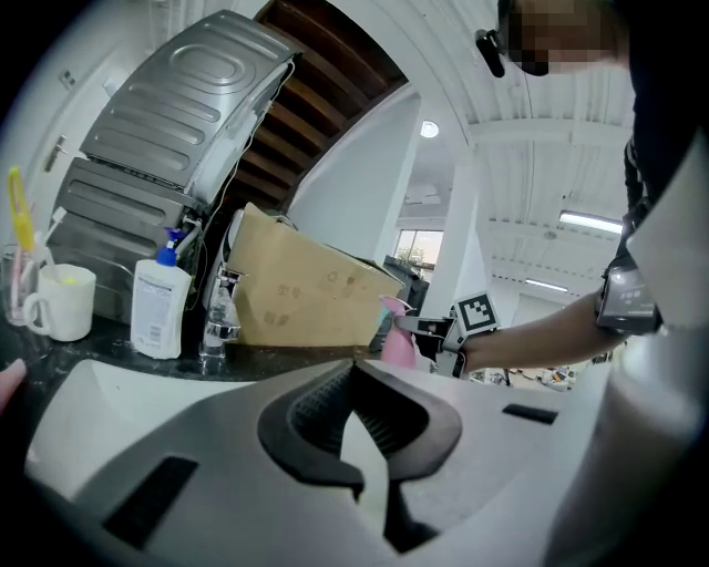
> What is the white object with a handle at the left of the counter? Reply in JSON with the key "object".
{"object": "mug"}
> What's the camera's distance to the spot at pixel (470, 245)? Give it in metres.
1.37 metres
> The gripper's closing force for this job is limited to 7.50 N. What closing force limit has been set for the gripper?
The gripper's closing force is limited to 7.50 N.
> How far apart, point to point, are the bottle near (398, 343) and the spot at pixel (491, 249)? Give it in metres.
4.25 metres
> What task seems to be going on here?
Handling a pink bottle-like item at a sink counter
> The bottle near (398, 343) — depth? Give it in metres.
0.33 metres
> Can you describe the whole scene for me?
A wide-angle view from a gripper shows a dark counter holding a white mug, a white bottle with a blue top, a metal tap and a cardboard box. On the right, a person with a blurred face reaches in with a device bearing a black-and-white square marker, next to a pink object. Behind are ribbed grey metallic panels, brown wooden slats and a white ceiling with lights.
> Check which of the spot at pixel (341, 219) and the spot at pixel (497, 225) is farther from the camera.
The spot at pixel (497, 225)
